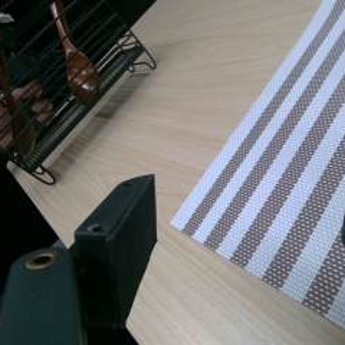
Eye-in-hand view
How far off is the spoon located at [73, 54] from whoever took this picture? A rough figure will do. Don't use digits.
three hundred eighty-eight millimetres
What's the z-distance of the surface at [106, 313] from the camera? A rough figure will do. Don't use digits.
seventy-four millimetres
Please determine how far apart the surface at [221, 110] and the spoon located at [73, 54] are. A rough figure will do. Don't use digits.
two hundred twenty-three millimetres
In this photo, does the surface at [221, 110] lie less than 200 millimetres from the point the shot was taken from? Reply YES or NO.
NO
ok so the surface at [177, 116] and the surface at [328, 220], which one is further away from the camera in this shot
the surface at [177, 116]
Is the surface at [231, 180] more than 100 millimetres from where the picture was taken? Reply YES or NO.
YES
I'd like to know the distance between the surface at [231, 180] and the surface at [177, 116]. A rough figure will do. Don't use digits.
one hundred twenty millimetres
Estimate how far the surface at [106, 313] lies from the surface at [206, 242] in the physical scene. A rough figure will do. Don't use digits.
one hundred twelve millimetres
